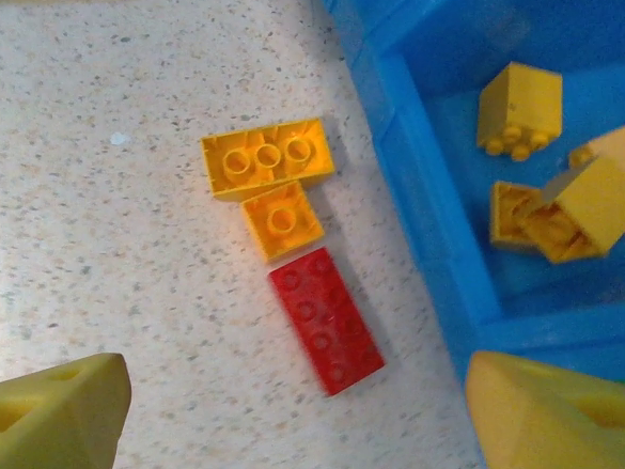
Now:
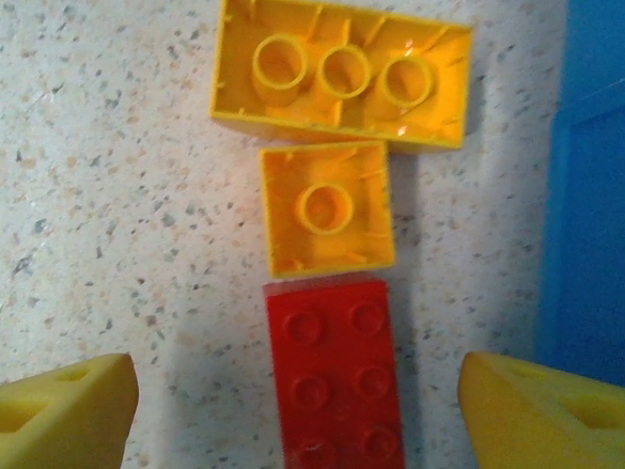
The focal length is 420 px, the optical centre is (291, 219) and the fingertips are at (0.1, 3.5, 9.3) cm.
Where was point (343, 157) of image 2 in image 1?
[283, 196]
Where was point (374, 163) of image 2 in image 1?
[297, 192]
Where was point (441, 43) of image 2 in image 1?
[308, 128]
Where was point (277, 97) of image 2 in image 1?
[240, 178]
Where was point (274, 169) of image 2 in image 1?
[251, 209]
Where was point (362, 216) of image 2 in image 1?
[301, 219]
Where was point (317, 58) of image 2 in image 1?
[252, 154]
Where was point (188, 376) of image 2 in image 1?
[243, 342]
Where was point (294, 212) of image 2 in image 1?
[267, 228]
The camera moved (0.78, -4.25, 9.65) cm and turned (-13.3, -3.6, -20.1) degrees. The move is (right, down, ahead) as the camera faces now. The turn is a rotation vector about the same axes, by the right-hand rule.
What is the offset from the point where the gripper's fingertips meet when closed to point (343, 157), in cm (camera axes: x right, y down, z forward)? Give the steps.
Same point in image 1: (283, 196)
Lens distortion: small
Corrected for the turn = (283, 196) rotated by (13.3, 3.6, 20.1) degrees = (335, 100)
Parallax in y = 100 - 157 = -57 px
Pixels from centre = 100 - 219 = -119 px
Depth = (focal length × move down - pixels from centre × move ahead) / parallax = (420 × (-4.25) - (-119) × 9.65) / (-57) = (-1785 - (-1148.35)) / (-57) = -636.65 / (-57) = 11.2 cm
Right of the camera = (x - centre x) × depth / focal length = (343 - 291) × 11.2 / 420 = 1.4 cm
Down from the camera = (y - centre y) × depth / focal length = (157 - 219) × 11.2 / 420 = -1.7 cm
Offset = (right, down, depth) - fingertips = (1.4, -1.7, 11.2) - (0.1, 3.5, 9.3) = (1.3, -5.2, 1.9) cm
Between the fingers? no
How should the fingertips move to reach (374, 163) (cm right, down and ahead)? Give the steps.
Same point in image 1: (297, 192)
Lens distortion: small
Corrected for the turn = (297, 192) rotated by (13.3, 3.6, 20.1) degrees = (351, 101)
Parallax in y = 101 - 163 = -62 px
Pixels from centre = 101 - 219 = -118 px
Depth = (focal length × move down - pixels from centre × move ahead) / parallax = (420 × (-4.25) - (-118) × 9.65) / (-62) = (-1785 - (-1138.7)) / (-62) = -646.3 / (-62) = 10.4 cm
Right of the camera = (x - centre x) × depth / focal length = (374 - 291) × 10.4 / 420 = 2.1 cm
Down from the camera = (y - centre y) × depth / focal length = (163 - 219) × 10.4 / 420 = -1.4 cm
Offset = (right, down, depth) - fingertips = (2.1, -1.4, 10.4) - (0.1, 3.5, 9.3) = (2.0, -4.9, 1.1) cm
Between the fingers? no
